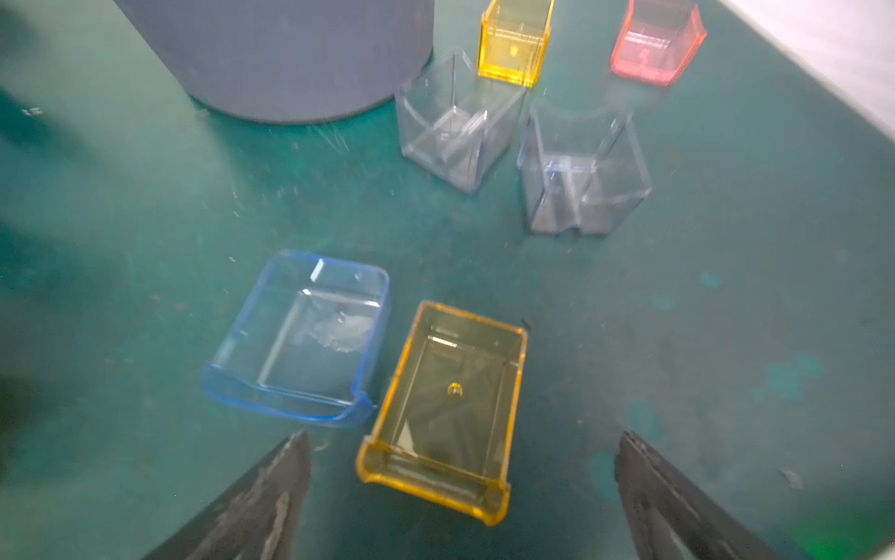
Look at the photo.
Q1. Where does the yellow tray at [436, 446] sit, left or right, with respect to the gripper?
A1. left

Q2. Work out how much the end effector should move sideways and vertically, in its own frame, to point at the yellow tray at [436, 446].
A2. 10 mm left and 29 mm down

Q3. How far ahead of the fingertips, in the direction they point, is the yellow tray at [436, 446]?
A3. 23 mm

